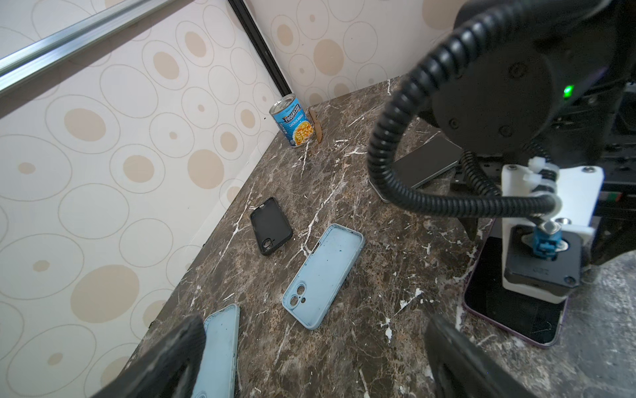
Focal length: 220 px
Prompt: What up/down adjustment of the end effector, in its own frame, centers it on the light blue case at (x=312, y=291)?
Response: It's 18cm down in the gripper's frame.

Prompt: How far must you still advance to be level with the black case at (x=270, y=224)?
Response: 35cm ahead.

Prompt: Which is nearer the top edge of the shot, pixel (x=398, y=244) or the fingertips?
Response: Pixel (x=398, y=244) is closer to the top edge than the fingertips.

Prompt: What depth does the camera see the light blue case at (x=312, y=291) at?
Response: Depth: 33cm.

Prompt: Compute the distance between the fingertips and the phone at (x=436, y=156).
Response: 37cm in a straight line.

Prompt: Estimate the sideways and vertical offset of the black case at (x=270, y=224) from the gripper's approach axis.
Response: It's 9cm left and 17cm down.

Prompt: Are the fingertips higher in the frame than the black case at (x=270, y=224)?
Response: No.

